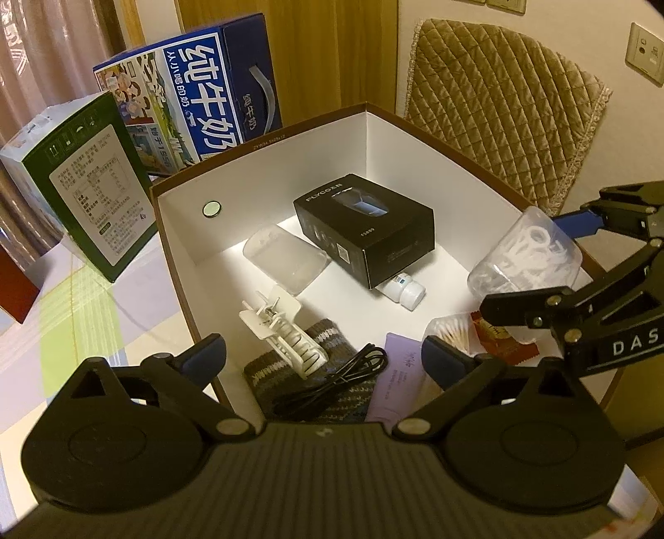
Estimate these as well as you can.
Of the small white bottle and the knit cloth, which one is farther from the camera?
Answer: small white bottle
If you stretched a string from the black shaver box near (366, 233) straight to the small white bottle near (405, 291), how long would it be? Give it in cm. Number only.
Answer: 6.5
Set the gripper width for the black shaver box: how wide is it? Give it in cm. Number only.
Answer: 8.8
